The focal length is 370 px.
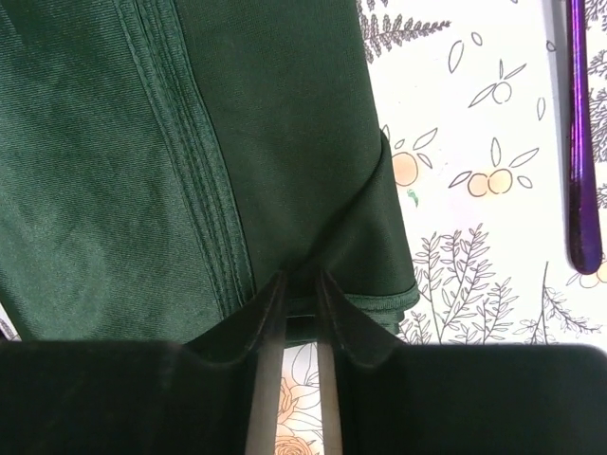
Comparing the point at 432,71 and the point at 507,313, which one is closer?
the point at 432,71

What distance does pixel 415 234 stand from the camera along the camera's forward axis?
0.484 ft

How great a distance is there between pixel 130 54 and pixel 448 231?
132mm

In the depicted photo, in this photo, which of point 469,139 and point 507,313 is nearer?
point 469,139

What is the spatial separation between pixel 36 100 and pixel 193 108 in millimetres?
58

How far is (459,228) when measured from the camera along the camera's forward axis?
146mm

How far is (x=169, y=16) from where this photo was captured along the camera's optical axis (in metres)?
0.12

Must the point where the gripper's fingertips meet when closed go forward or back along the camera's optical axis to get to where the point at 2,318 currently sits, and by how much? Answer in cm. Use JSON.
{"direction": "forward", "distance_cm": 2.5}

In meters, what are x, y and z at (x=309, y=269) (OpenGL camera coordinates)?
(0.002, -0.015, -0.148)

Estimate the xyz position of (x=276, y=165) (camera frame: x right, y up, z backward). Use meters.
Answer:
(-0.010, 0.024, -0.137)

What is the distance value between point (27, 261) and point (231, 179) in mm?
95

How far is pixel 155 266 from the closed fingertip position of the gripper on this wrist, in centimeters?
6.0

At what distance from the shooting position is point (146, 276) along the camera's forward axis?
0.505 feet

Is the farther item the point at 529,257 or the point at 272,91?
the point at 529,257

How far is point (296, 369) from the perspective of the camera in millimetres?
175

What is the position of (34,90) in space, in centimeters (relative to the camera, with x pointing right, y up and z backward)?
(-9.6, 5.0, -13.1)

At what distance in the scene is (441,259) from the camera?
0.494ft

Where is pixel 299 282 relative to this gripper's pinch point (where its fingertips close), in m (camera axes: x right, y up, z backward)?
(0.000, -0.001, -0.001)

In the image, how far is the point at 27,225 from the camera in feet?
0.48

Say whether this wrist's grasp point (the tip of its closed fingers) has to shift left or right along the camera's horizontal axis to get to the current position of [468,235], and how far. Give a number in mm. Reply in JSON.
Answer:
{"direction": "right", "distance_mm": 66}

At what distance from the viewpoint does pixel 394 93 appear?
130 mm

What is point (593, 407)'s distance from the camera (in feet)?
0.10

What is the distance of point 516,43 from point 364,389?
0.13 metres

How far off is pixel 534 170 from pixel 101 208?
0.541ft

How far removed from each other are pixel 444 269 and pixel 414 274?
0.01 m
